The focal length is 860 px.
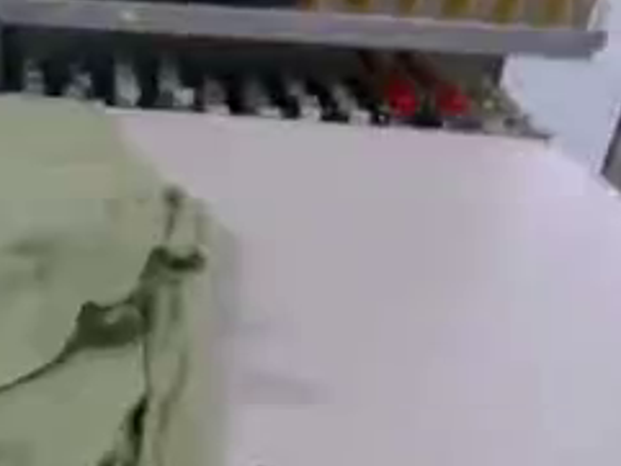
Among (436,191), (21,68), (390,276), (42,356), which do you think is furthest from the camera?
(21,68)

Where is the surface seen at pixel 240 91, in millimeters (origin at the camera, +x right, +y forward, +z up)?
(-119, 1432, 229)

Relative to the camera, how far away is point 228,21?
125.2 centimetres

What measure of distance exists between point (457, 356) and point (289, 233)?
115mm

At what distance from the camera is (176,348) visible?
312 mm

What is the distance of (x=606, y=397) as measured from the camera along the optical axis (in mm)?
346

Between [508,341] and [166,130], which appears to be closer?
[508,341]

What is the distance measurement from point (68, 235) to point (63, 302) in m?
0.059

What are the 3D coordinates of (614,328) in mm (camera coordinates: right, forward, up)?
(127, 400, -42)

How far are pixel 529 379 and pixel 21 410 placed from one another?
0.635ft

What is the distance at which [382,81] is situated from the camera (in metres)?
1.519

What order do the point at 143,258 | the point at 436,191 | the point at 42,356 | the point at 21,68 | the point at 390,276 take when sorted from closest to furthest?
the point at 42,356 < the point at 143,258 < the point at 390,276 < the point at 436,191 < the point at 21,68

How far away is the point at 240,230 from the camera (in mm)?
425

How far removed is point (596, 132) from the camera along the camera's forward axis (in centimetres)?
202.4

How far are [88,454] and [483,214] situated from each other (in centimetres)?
31.0

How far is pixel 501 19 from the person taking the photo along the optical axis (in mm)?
1376

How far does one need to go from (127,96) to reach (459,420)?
41.21 inches

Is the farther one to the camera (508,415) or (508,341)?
(508,341)

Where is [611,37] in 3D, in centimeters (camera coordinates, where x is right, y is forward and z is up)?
(59.3, 196.8, 39.0)

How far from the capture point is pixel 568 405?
1.097ft

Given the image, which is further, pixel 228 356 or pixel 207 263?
pixel 207 263

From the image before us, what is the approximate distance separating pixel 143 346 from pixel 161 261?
69 millimetres

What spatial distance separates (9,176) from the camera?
429 millimetres
